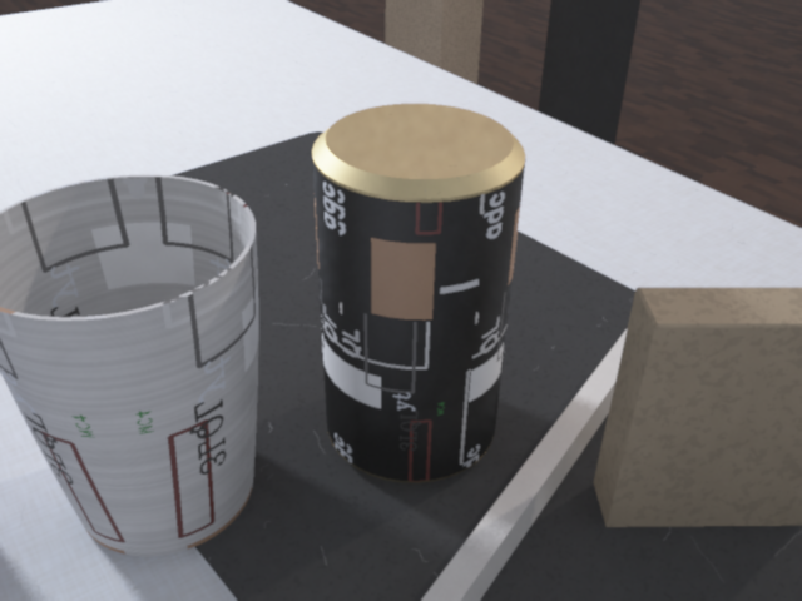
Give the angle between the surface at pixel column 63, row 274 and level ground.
About 85°

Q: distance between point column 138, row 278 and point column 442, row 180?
About 12.1 centimetres

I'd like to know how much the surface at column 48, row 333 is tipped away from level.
About 87°

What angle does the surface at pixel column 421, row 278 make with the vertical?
About 0°

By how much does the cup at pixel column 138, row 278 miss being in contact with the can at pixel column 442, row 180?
About 2.0 centimetres

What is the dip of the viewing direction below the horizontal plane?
About 35°

